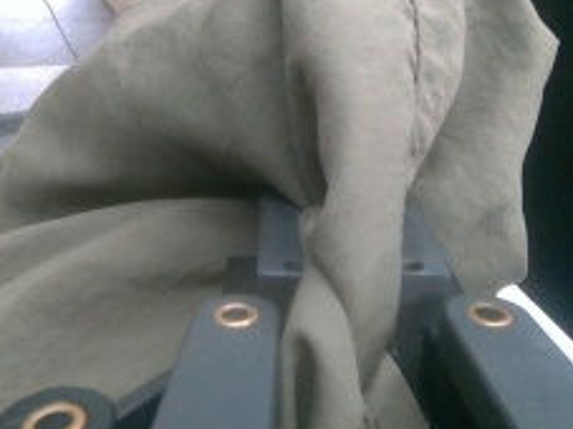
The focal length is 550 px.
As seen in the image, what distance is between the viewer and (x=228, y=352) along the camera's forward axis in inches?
2.64

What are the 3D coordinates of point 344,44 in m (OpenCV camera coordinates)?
(0.009, -0.027, 0.085)

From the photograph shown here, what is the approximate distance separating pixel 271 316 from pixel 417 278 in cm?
2.4

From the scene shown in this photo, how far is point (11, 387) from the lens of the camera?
0.322 feet

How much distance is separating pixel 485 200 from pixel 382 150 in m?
0.034

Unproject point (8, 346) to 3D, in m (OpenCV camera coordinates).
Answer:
(-0.051, 0.024, 0.100)

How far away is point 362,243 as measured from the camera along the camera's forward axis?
8.0 centimetres

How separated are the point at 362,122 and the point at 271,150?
0.072ft

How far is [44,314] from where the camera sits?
10.2cm

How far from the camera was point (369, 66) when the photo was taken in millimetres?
85

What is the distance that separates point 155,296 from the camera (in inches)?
4.17

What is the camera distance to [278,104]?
9.6 cm

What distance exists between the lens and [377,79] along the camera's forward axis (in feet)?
0.278

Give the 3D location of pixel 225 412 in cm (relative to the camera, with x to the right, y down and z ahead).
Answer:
(-0.6, 2.1, 5.7)

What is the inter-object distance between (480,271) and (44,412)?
8.1cm

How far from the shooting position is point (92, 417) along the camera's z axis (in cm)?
6.1

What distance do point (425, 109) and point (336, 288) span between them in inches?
1.29

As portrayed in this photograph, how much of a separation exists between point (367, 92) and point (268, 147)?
2.3 cm
